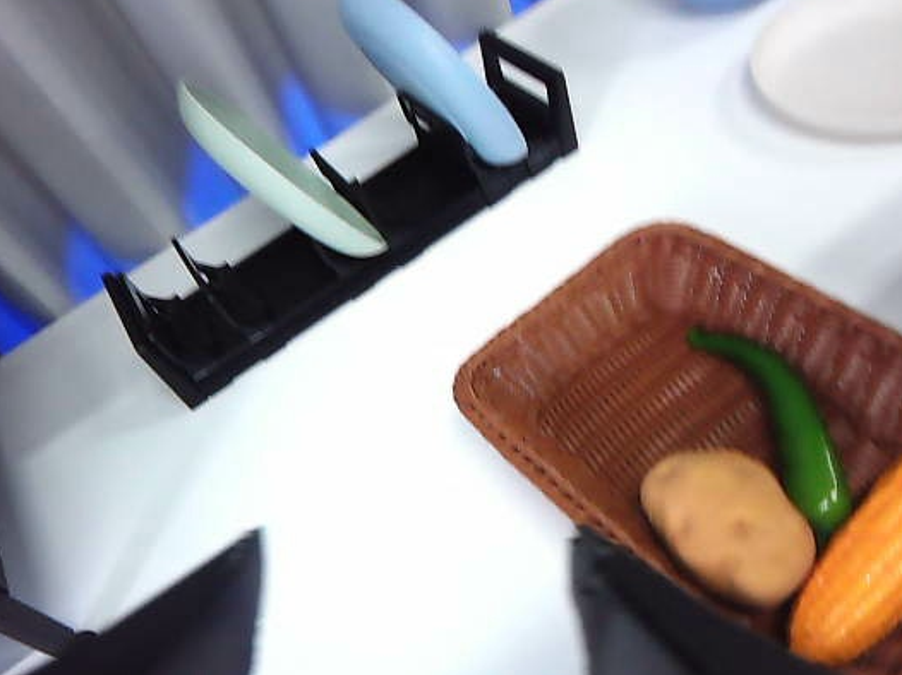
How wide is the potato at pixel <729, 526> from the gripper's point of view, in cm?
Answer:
6.6 cm, roughly.
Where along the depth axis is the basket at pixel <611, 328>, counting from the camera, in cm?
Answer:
The camera is 54.0 cm from the basket at pixel <611, 328>.
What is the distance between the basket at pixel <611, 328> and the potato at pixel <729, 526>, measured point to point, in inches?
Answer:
About 7.6 in, straight-line.
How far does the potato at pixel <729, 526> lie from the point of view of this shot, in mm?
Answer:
I'd say 382 mm.
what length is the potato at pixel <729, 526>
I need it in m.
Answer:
That's around 0.093 m.
